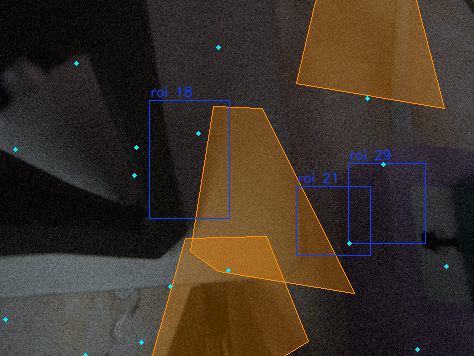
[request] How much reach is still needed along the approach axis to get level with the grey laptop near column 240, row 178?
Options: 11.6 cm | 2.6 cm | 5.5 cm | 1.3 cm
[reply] 2.6 cm
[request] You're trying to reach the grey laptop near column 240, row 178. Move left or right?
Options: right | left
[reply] right
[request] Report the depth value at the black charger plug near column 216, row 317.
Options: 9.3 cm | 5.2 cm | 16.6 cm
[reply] 9.3 cm
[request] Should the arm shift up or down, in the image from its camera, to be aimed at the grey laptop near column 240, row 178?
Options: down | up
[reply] up
